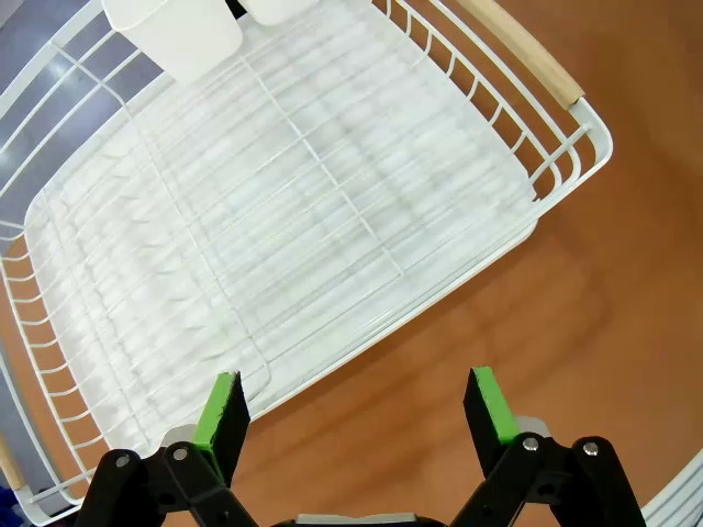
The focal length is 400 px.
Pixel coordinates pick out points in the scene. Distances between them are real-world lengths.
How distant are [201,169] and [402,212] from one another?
172mm

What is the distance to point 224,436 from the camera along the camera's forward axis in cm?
11.4

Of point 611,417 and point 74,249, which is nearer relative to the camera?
point 611,417

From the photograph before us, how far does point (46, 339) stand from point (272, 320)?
0.257 metres

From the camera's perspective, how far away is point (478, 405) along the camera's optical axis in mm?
124

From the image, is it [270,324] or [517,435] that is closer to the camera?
[517,435]

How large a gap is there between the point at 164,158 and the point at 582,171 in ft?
1.171

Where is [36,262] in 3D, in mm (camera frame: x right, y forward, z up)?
(-335, 332, 7)

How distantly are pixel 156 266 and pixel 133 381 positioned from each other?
0.104m

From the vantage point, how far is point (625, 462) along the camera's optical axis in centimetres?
24.6

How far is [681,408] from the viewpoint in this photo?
0.800 feet

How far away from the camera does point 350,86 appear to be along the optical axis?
307 millimetres

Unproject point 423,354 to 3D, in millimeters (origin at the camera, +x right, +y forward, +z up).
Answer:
(52, 277, -60)

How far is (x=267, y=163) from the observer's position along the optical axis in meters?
0.308

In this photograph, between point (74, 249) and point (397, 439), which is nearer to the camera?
point (397, 439)

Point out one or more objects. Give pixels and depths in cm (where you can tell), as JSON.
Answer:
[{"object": "white wire rack", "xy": [571, 154]}, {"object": "ribbed plastic tray", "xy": [331, 220], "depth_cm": 29.6}, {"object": "rounded pale wooden handle", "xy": [516, 49], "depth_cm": 16.1}]

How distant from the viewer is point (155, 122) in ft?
1.076

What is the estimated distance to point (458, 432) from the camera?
268mm
